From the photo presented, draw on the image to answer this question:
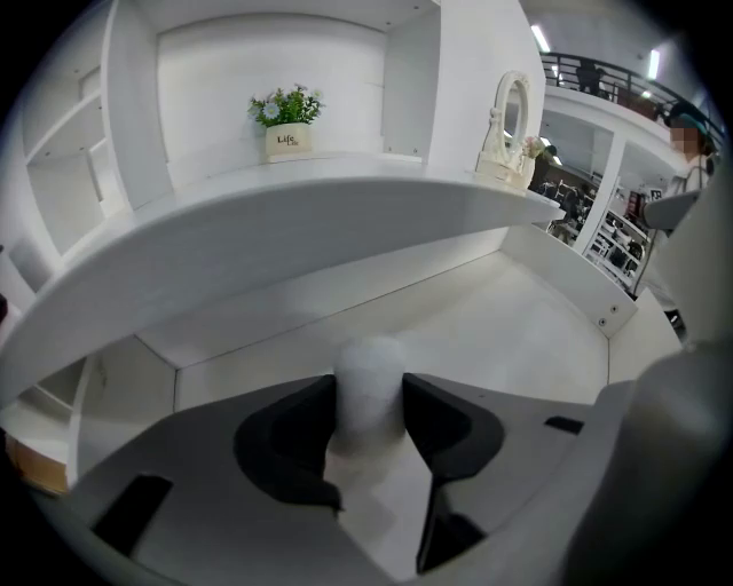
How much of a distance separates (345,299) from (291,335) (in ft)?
0.19

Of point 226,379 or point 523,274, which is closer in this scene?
point 226,379

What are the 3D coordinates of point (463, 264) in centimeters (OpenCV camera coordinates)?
(15.2, -4.6, 24.9)

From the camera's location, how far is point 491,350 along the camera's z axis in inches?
5.32

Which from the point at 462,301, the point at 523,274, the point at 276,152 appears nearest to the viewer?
the point at 462,301

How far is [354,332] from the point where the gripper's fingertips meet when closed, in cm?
4.8

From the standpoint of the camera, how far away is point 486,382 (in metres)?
0.11

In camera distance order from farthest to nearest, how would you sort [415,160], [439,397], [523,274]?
1. [415,160]
2. [523,274]
3. [439,397]

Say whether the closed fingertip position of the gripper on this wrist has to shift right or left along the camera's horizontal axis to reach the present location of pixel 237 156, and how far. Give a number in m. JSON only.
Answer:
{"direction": "left", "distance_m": 0.356}

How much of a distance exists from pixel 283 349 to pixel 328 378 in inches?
2.58

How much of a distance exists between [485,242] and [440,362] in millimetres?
239

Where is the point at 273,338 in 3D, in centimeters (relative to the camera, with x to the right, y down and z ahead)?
(-8.2, 3.9, 14.0)

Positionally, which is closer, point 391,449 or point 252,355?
point 391,449

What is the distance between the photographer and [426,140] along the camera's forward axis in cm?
37.1

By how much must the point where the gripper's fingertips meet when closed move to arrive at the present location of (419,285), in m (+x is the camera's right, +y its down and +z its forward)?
(0.057, -0.064, 0.094)

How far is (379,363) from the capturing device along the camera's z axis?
0.09 metres

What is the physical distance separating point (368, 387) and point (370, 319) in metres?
0.08

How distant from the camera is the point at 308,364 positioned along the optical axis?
12.5 centimetres

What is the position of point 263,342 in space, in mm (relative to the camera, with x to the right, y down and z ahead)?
(-89, 42, 135)

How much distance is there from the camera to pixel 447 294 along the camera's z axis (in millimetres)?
193

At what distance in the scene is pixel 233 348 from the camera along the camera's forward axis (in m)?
0.13

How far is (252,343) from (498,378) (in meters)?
0.21

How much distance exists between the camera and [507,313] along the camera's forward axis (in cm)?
17.2

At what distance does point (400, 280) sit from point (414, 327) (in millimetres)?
57

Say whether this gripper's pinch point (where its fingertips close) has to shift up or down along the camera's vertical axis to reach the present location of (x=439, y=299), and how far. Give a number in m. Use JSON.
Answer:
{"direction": "up", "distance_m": 0.048}

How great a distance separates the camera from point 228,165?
1.085 ft

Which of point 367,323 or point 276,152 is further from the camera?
point 276,152
